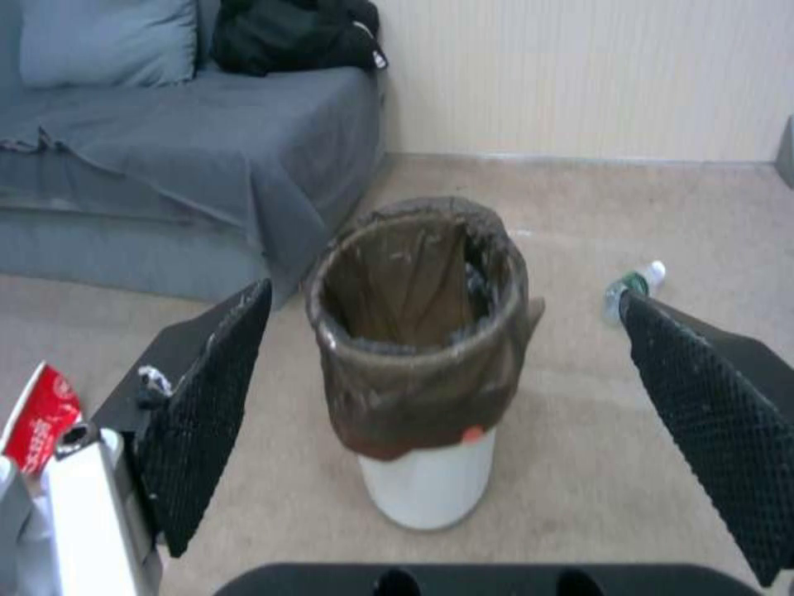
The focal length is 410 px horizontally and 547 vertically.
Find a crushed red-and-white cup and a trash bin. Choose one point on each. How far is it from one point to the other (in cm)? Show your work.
Crushed red-and-white cup: pixel (40, 418), depth ≈ 68.7 cm
Trash bin: pixel (422, 364), depth ≈ 39.0 cm
Gap across the image ≈ 63.6 cm
Depth gap = 68.7 - 39.0 = 29.7 cm
Straight-line distance = √(gap across the image² + depth gap²) = √(63.6² + 29.7²) = 70.2 cm
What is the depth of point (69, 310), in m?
0.983
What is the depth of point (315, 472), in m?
0.620
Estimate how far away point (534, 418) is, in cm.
64.8
